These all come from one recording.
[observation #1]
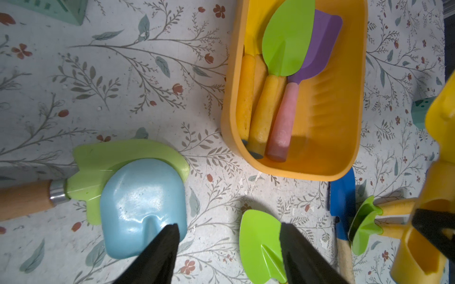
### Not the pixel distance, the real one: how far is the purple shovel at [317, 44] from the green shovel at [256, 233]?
~25.5 centimeters

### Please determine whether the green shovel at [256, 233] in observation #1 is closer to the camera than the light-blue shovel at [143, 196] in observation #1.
nope

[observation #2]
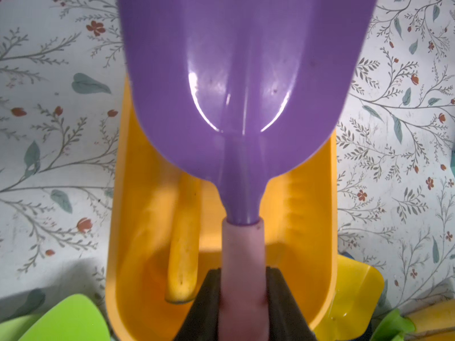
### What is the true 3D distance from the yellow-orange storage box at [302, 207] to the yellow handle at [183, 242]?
Straight line: 11.7 centimeters.

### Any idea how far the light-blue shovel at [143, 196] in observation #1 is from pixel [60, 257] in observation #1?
I get 8.1 centimeters.

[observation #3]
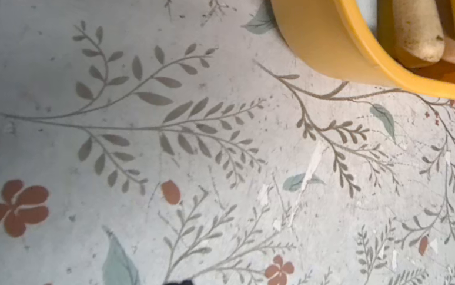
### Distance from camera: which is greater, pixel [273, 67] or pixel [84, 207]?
Pixel [273, 67] lies farther out.

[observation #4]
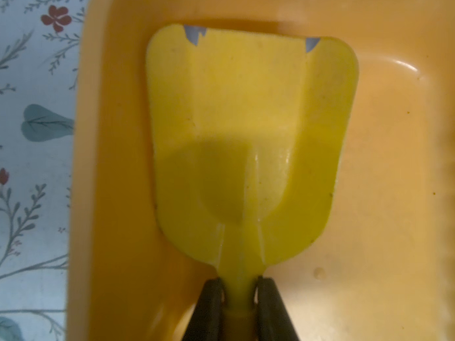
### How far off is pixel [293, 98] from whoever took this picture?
Around 8.5 centimeters.

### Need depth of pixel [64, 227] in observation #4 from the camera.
I'd say 11.6 centimeters.

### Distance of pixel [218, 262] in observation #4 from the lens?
Estimated at 8.5 centimeters.

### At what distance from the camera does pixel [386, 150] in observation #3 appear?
21.4 centimeters from the camera.

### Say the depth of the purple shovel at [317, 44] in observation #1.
Depth: 22.5 centimeters.

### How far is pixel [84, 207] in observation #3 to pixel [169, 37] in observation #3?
Somewhere around 6.5 centimeters.

